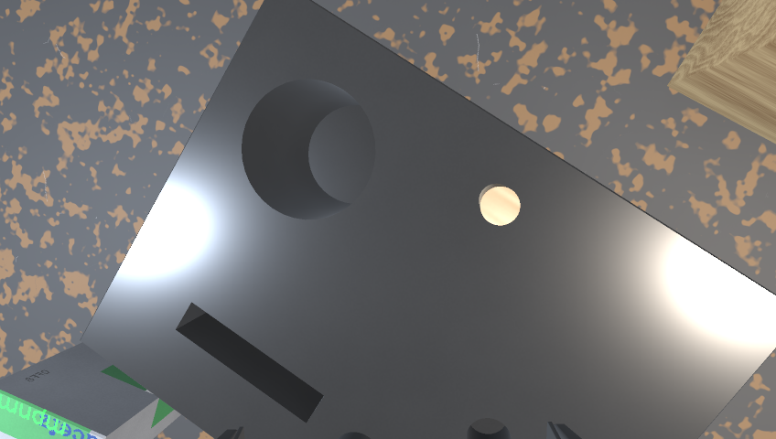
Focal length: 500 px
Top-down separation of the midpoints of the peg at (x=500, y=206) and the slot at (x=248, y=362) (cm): 10.5 centimeters
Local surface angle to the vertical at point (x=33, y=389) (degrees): 0°
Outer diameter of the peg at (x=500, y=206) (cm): 1.1 centimeters
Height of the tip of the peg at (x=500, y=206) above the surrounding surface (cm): 2.3 centimeters
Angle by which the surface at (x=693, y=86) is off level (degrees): 90°
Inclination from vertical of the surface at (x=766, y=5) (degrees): 0°
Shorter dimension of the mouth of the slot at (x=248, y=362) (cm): 1.3 centimeters
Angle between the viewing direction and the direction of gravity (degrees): 11°
